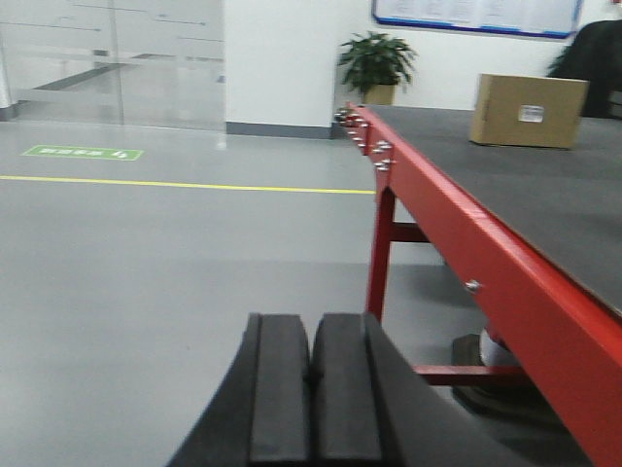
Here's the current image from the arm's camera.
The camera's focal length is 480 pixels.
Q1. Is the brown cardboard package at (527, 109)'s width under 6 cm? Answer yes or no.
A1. No

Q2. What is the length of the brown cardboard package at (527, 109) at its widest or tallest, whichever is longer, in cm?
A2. Approximately 21.5 cm

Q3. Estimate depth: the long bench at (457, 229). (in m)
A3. Approximately 0.712 m

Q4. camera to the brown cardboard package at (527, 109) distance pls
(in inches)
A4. Approximately 39.2 in

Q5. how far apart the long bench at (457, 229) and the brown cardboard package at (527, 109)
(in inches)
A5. Approximately 17.1 in

